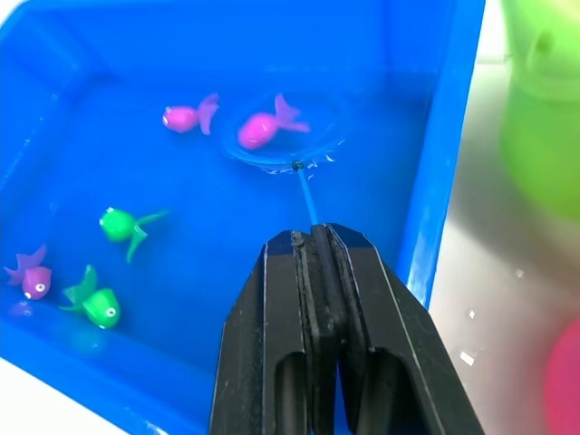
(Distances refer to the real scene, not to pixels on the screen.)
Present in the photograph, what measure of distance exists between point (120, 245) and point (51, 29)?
0.16 m

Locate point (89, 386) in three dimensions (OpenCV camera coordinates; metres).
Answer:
(-0.066, 0.056, 0.114)

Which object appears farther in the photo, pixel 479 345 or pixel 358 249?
pixel 479 345

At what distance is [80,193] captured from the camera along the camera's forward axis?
231 mm

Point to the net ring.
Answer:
[283, 136]

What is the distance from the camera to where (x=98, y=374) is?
4.63 inches

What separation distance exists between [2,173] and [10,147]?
0.060 feet

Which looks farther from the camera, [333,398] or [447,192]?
[447,192]

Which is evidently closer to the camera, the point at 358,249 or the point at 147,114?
the point at 358,249

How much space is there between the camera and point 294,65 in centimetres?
19.5

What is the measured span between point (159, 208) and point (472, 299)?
172 millimetres

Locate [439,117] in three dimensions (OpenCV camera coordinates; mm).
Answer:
(48, -31, 113)

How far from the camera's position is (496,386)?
0.480ft

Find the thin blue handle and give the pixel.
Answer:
(307, 194)

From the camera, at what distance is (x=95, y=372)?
11.9 centimetres

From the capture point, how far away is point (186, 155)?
212mm

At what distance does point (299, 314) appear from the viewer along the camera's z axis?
0.06m

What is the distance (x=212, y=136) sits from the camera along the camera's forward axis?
21.0cm
